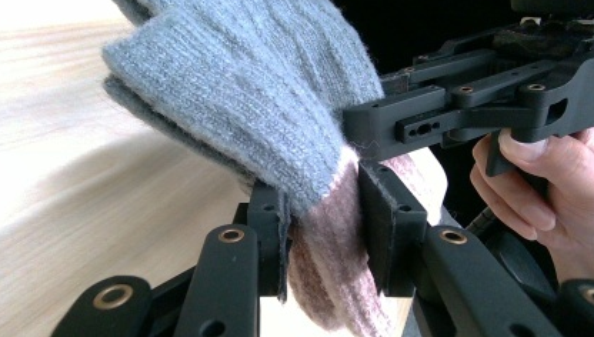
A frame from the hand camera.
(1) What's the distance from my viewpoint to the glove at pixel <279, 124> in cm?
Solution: 8.6
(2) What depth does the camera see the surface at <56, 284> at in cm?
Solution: 13.3
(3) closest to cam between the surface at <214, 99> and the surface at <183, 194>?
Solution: surface at <214, 99>
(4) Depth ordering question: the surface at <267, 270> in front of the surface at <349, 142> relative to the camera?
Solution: Yes.
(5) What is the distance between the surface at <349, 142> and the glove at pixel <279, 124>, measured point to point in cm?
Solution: 3.4
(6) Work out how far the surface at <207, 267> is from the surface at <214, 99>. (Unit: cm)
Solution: 4.3
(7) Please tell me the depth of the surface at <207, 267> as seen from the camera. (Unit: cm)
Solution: 5.8
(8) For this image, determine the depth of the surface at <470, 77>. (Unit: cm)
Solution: 16.0
